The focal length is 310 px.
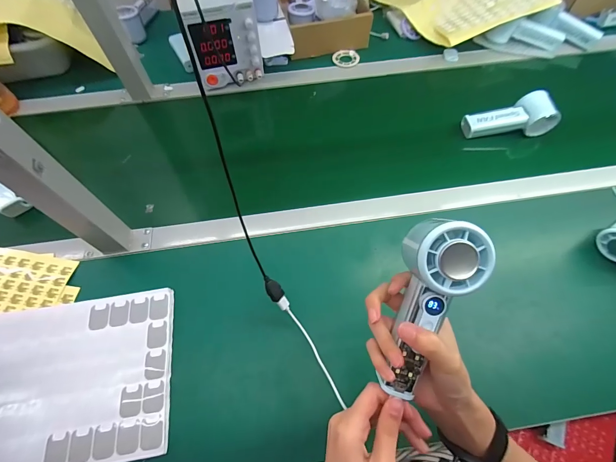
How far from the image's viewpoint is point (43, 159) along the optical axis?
326mm

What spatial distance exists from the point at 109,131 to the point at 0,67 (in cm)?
32.4

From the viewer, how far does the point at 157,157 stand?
1.124 metres

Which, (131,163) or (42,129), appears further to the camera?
(131,163)

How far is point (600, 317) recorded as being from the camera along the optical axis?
45.1 cm

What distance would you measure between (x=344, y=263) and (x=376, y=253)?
0.171ft

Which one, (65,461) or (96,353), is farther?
(96,353)

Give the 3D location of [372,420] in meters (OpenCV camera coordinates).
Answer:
(0.054, 0.159, 0.263)

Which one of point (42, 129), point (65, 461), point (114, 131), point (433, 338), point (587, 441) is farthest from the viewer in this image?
point (114, 131)

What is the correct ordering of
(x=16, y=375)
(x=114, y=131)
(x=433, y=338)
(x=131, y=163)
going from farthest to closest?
(x=131, y=163) > (x=114, y=131) > (x=16, y=375) > (x=433, y=338)

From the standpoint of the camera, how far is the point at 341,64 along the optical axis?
2.285ft

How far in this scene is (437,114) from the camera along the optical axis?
918 mm

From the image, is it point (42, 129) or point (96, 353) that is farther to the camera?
point (42, 129)

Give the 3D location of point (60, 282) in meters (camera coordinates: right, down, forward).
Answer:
(-0.361, 0.075, 0.456)

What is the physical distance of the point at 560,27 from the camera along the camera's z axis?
2.303 ft

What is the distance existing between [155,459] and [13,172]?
338 mm

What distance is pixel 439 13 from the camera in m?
0.713

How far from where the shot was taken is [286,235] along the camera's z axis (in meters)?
0.477

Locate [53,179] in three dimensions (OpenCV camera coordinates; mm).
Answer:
(-277, -56, 341)

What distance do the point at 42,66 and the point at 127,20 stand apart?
0.202 m

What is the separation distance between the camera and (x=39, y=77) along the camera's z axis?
0.668 meters

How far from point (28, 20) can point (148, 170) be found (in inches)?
21.59

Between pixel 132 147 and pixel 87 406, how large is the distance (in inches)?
34.71
